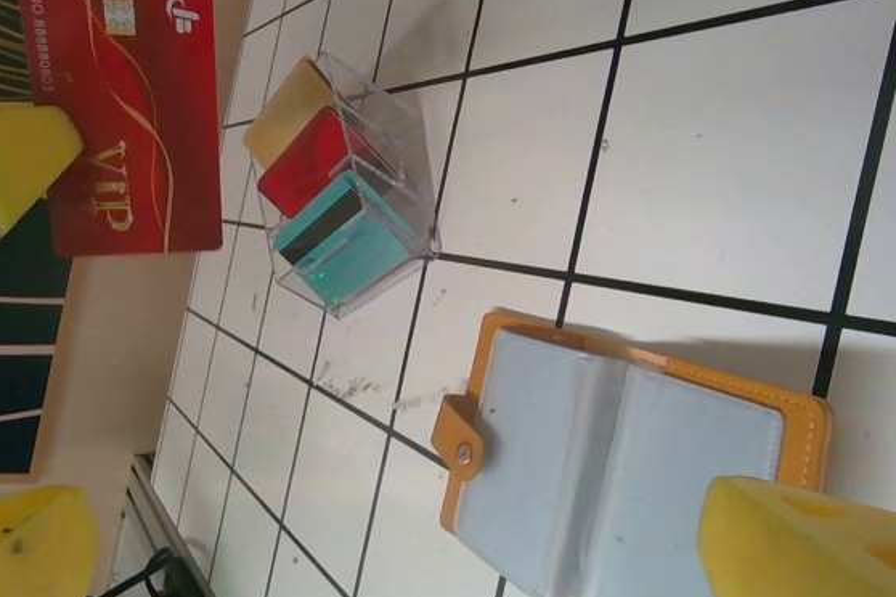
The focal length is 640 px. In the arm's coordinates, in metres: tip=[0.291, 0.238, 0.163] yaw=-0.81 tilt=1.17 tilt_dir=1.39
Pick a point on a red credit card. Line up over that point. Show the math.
Red credit card: at (118, 114)
Going straight down, the gripper lands at: (840, 517)
Error right in the picture ≈ -0.097 m
Error up in the picture ≈ 0.119 m
Picture right, in the arm's axes = (cos(yaw), sin(yaw)) = (cos(-0.81), sin(-0.81)) = (0.689, -0.724)
Picture up, in the arm's axes = (-sin(yaw), cos(yaw)) = (0.724, 0.689)
Move = error right * picture right + error up * picture up = -0.097 * (0.689, -0.724) + 0.119 * (0.724, 0.689) = (0.019, 0.152) m
Target = tip + move = (0.291, 0.238) + (0.019, 0.152) = (0.310, 0.390) m
Length of the move = sqrt(0.019^2 + 0.152^2) = 0.153 m
Already lined up (within 0.02 m)? 0.153 >= 0.02, so no
